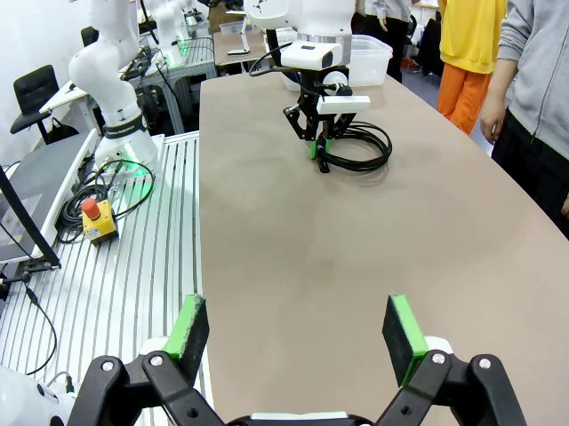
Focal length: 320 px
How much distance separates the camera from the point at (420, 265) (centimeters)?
40.7

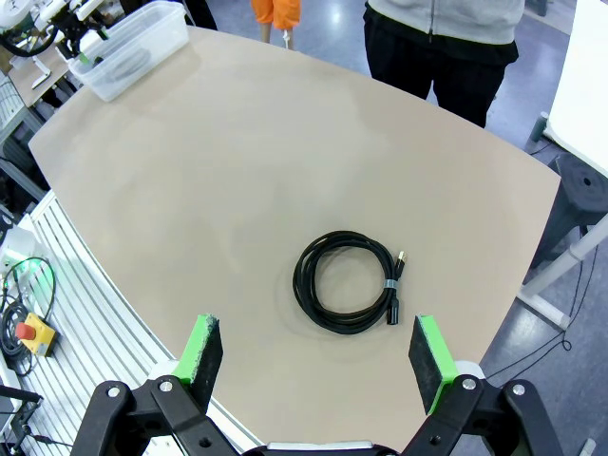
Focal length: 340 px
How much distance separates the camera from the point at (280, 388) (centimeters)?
40.3

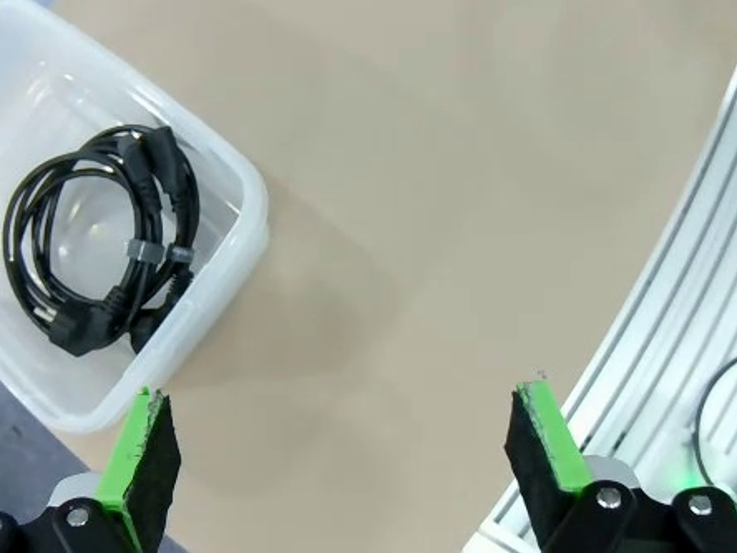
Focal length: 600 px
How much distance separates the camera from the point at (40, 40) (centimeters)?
42.2

